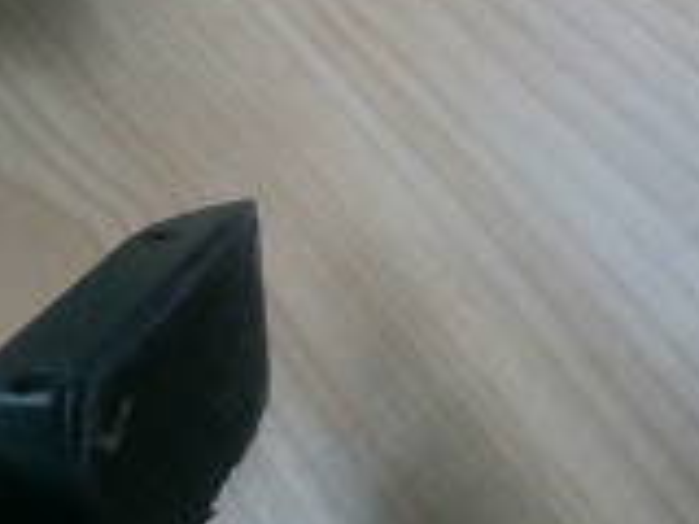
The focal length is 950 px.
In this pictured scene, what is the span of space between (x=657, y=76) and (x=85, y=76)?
0.314 ft

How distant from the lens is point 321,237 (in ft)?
0.46

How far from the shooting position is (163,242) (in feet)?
0.30

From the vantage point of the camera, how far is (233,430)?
0.09 metres

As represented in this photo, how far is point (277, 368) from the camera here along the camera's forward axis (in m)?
0.13

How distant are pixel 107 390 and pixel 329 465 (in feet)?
0.19

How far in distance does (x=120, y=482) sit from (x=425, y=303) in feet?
0.21

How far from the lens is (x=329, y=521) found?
0.12m

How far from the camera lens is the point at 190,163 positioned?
0.15m

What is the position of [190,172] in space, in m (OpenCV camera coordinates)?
(-0.024, -0.014, 0.153)

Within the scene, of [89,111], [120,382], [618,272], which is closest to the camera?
[120,382]

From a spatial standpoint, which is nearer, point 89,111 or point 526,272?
point 526,272

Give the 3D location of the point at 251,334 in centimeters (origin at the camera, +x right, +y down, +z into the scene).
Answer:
(-0.9, 0.7, 9.7)

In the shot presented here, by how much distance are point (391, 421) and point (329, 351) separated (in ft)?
0.04

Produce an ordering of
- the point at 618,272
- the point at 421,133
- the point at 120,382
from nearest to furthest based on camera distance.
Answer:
the point at 120,382
the point at 618,272
the point at 421,133

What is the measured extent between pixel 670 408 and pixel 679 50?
58 millimetres

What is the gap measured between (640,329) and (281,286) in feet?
0.17

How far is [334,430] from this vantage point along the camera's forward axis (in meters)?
0.12

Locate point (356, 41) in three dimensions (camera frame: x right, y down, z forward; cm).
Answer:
(0.2, -3.6, 15.7)

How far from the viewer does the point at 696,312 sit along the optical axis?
0.387 ft

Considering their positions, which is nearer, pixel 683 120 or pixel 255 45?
pixel 683 120

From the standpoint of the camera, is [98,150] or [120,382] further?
[98,150]

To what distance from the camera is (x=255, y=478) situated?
0.12m
